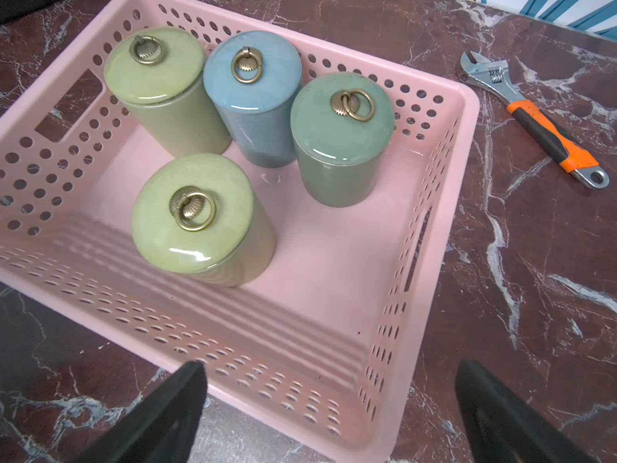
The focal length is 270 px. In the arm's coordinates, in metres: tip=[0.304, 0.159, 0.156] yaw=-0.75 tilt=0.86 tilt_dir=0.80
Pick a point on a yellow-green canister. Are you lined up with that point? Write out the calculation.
Yellow-green canister: at (203, 233)
Spot straight below the gripper: (326, 355)
Error right in the picture ≈ -0.076 m
Error up in the picture ≈ 0.066 m
Picture right, in the arm's axes = (cos(yaw), sin(yaw)) = (cos(-0.75), sin(-0.75)) = (0.732, -0.682)
Picture up, in the arm's axes = (-sin(yaw), cos(yaw)) = (0.682, 0.732)
Move = error right × picture right + error up × picture up = -0.076 × (0.732, -0.682) + 0.066 × (0.682, 0.732) = (-0.011, 0.100) m
Goal = tip + move = (0.304, 0.159) + (-0.011, 0.100) = (0.293, 0.259) m
Distance to move = √((-0.011)² + 0.100²) = 0.101 m
Lined up (within 0.02 m)? 0.101 ≥ 0.02, so no
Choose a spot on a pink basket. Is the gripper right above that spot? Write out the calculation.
Pink basket: at (305, 343)
Spot straight below the gripper: (326, 355)
Error right in the picture ≈ -0.017 m
Error up in the picture ≈ 0.008 m
Picture right, in the arm's axes = (cos(yaw), sin(yaw)) = (cos(-0.75), sin(-0.75)) = (0.732, -0.682)
Picture up, in the arm's axes = (-sin(yaw), cos(yaw)) = (0.682, 0.732)
Move = error right × picture right + error up × picture up = -0.017 × (0.732, -0.682) + 0.008 × (0.682, 0.732) = (-0.007, 0.017) m
Goal = tip + move = (0.304, 0.159) + (-0.007, 0.017) = (0.297, 0.176) m
Distance to move = √((-0.007)² + 0.017²) = 0.018 m
Lined up (within 0.02 m)? 0.018 < 0.02, so yes
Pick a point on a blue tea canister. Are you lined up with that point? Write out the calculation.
Blue tea canister: at (253, 67)
Spot straight below the gripper: (326, 355)
Error right in the picture ≈ -0.059 m
Error up in the picture ≈ 0.190 m
Picture right, in the arm's axes = (cos(yaw), sin(yaw)) = (cos(-0.75), sin(-0.75)) = (0.732, -0.682)
Picture up, in the arm's axes = (-sin(yaw), cos(yaw)) = (0.682, 0.732)
Move = error right × picture right + error up × picture up = -0.059 × (0.732, -0.682) + 0.190 × (0.682, 0.732) = (0.086, 0.179) m
Goal = tip + move = (0.304, 0.159) + (0.086, 0.179) = (0.390, 0.338) m
Distance to move = √(0.086² + 0.179²) = 0.199 m
Lined up (within 0.02 m)? 0.199 ≥ 0.02, so no
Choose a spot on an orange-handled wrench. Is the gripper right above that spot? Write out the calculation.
Orange-handled wrench: at (484, 74)
Spot straight below the gripper: (326, 355)
Error right in the picture ≈ 0.183 m
Error up in the picture ≈ 0.284 m
Picture right, in the arm's axes = (cos(yaw), sin(yaw)) = (cos(-0.75), sin(-0.75)) = (0.732, -0.682)
Picture up, in the arm's axes = (-sin(yaw), cos(yaw)) = (0.682, 0.732)
Move = error right × picture right + error up × picture up = 0.183 × (0.732, -0.682) + 0.284 × (0.682, 0.732) = (0.328, 0.083) m
Goal = tip + move = (0.304, 0.159) + (0.328, 0.083) = (0.632, 0.242) m
Distance to move = √(0.328² + 0.083²) = 0.338 m
Lined up (within 0.02 m)? 0.338 ≥ 0.02, so no
